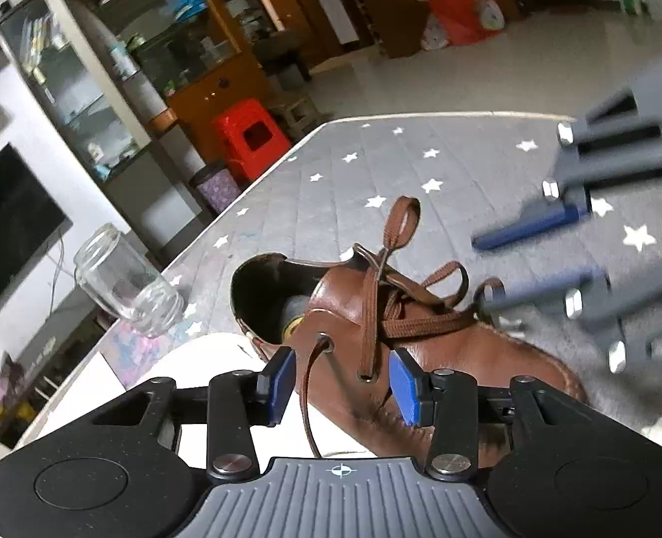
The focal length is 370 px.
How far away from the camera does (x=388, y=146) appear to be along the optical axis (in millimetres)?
483

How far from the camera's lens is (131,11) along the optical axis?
5.554ft

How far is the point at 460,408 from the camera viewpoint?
8.3cm

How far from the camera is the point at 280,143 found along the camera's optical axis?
2.206m

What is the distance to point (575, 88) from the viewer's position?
167.4 cm

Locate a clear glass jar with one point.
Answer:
(127, 283)

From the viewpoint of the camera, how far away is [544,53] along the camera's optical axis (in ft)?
7.215

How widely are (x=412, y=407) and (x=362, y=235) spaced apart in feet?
0.917

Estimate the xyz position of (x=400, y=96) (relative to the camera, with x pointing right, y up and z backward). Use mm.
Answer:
(513, 1281, -2539)

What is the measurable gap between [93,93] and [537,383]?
6.832 ft

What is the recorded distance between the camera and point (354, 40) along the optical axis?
4.078 metres

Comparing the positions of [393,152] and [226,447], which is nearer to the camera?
[226,447]

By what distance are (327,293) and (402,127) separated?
0.400 meters

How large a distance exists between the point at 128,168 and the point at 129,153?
14.8cm

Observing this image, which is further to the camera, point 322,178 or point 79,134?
point 79,134

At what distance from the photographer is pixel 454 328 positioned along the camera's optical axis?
0.177 m

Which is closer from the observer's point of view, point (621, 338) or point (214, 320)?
point (621, 338)

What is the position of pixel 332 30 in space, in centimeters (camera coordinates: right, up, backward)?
(0.2, 306.2, -409.0)

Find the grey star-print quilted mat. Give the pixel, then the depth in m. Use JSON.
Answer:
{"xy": [443, 164], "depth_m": 0.396}
